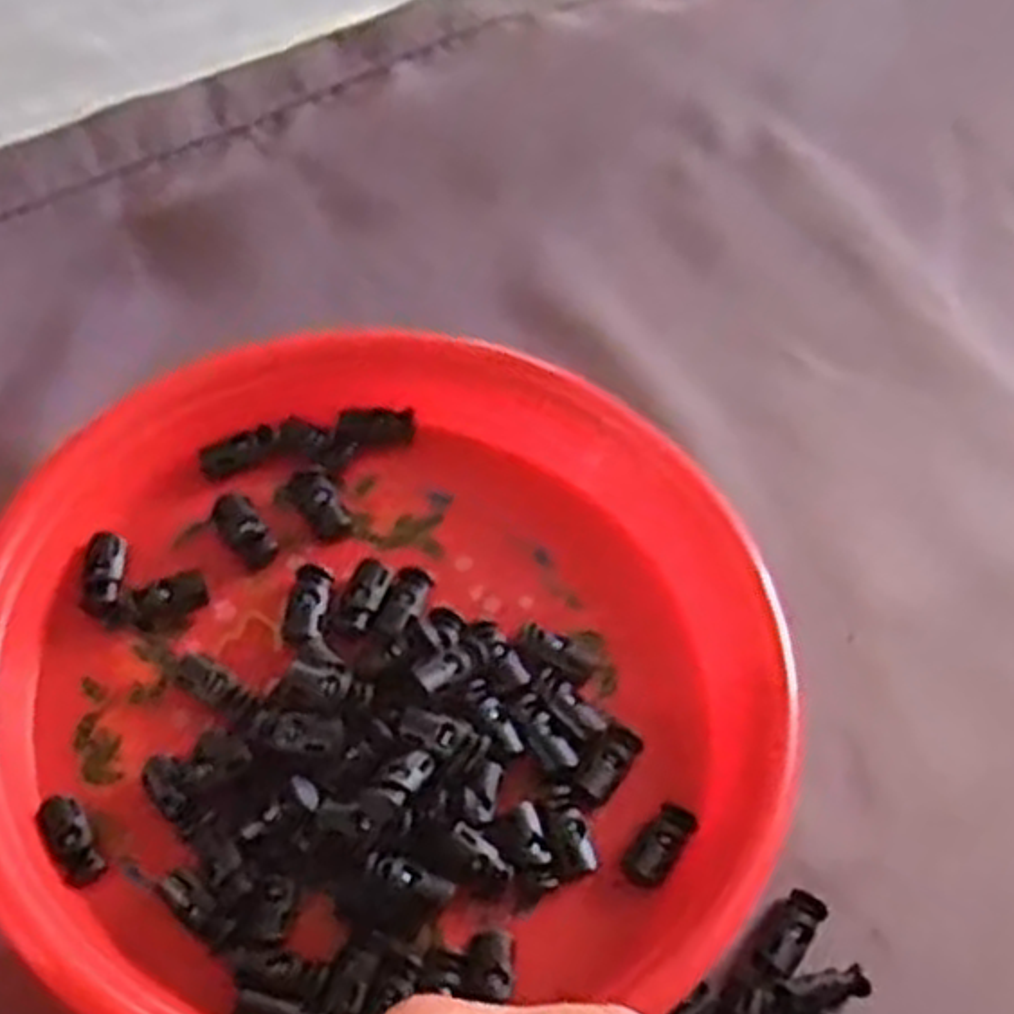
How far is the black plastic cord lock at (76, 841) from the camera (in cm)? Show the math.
Edge pixels: (52, 796), (92, 885)
Physical span ~ 3.0 cm
Span in the image = sqrt((92 - 52)**2 + (885 - 796)**2) = 98 px
Focal length ~ 1270 px
Distance = focal length * physical span / span in the image = 1270 * 3.0 / 98 = 38.9 cm
